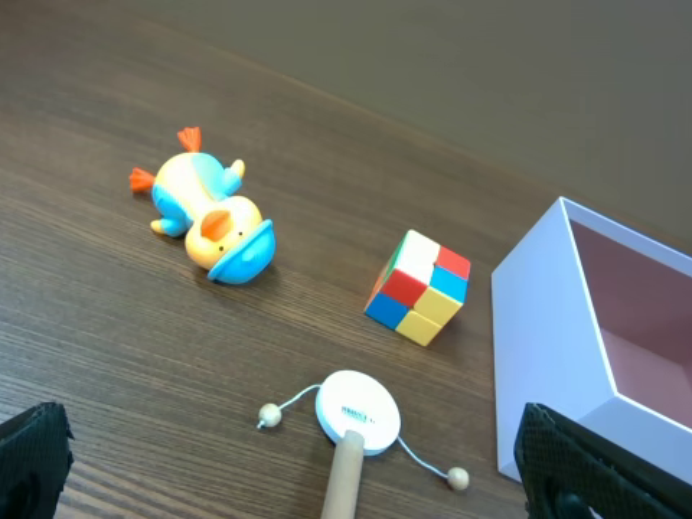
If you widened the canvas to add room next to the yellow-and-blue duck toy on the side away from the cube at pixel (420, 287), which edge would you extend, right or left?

Left.

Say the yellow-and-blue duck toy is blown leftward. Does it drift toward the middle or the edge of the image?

The edge.

